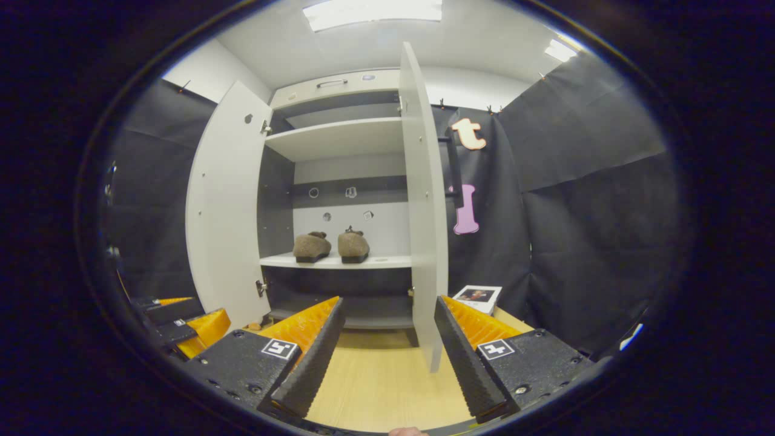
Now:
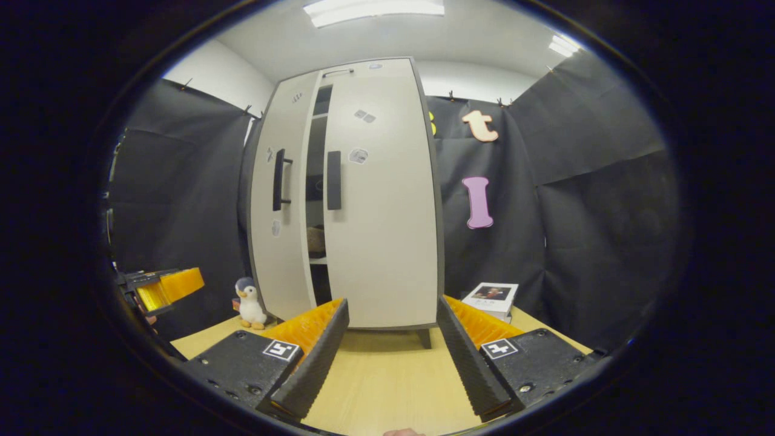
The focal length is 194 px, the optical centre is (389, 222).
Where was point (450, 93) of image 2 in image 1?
[441, 101]
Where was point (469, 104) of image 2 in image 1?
[459, 112]
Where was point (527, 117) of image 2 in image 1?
[515, 125]
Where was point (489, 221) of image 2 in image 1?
[475, 227]
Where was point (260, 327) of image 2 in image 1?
[257, 328]
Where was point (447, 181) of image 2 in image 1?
hidden
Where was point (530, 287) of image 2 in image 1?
[516, 289]
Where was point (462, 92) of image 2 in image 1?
[453, 100]
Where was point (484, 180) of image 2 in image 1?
[471, 188]
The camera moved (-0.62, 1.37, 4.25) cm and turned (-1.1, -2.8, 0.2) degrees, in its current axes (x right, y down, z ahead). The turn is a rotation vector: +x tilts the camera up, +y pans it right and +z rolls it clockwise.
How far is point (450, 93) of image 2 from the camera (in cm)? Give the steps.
In image 1: (441, 101)
Lens distortion: too large to triangulate
Depth by eye ≈ 99.0 cm
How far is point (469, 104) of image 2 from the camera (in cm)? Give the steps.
In image 1: (459, 112)
Lens distortion: too large to triangulate
Depth by eye ≈ 96.4 cm
